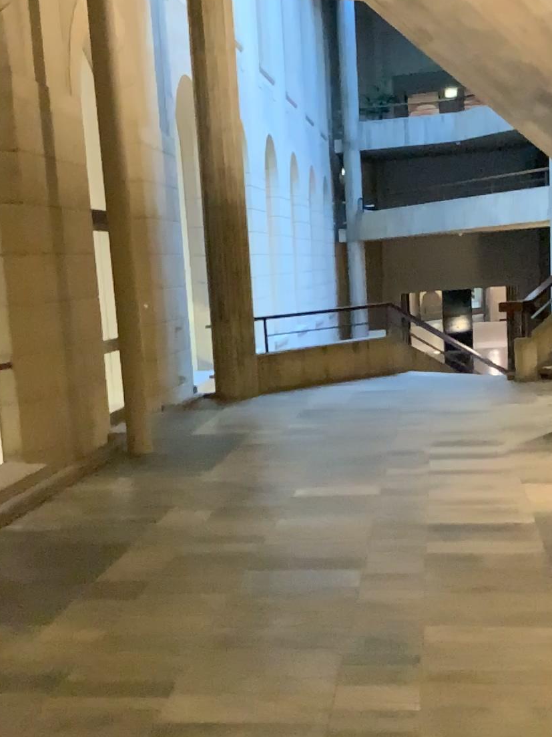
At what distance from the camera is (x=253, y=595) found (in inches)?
192

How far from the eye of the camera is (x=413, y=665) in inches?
155

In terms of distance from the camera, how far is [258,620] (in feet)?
14.9

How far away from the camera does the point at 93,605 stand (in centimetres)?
489

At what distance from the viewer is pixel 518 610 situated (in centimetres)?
445

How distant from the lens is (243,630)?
444 cm

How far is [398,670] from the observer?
3.89 metres
